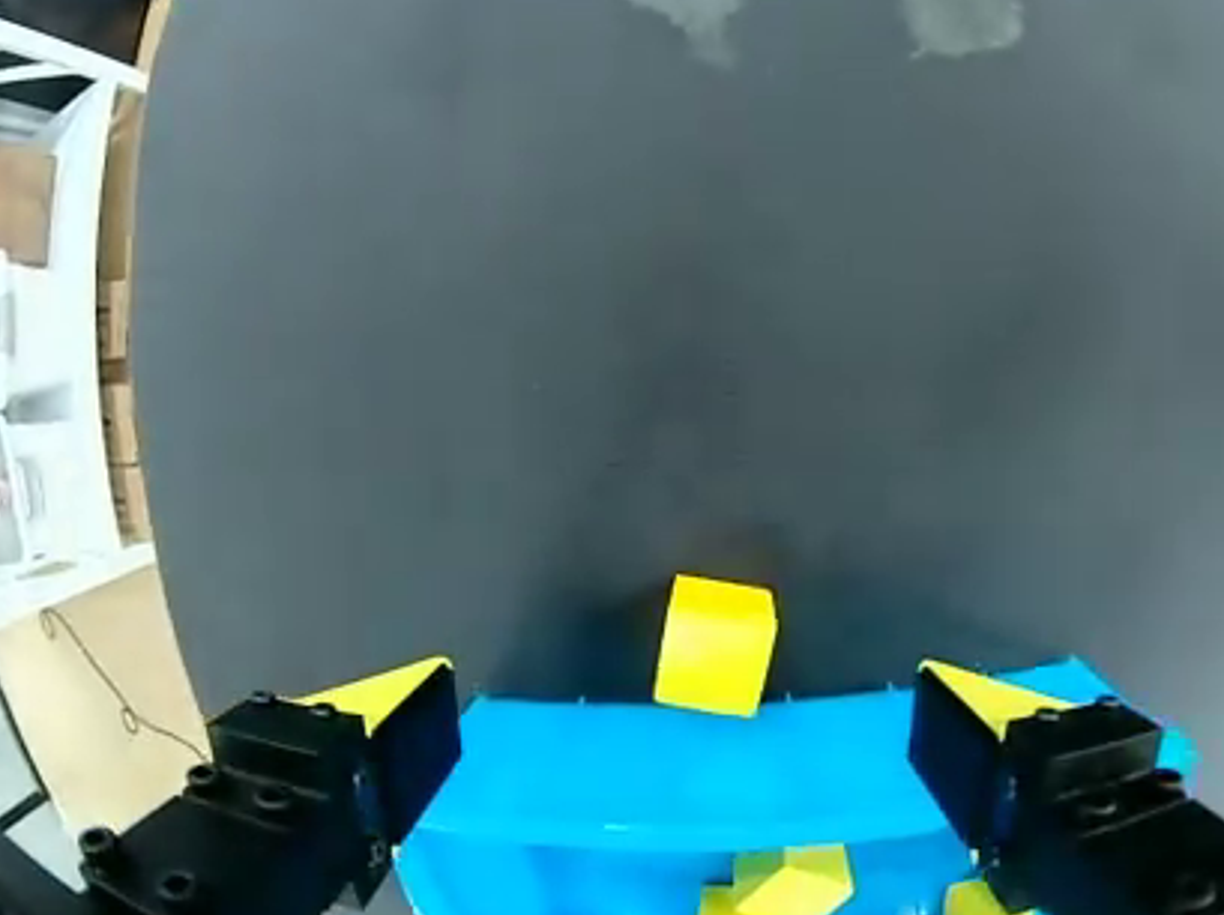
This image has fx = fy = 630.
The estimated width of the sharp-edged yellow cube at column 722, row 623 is 3 centimeters.
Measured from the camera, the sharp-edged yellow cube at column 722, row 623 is 17 centimeters away.
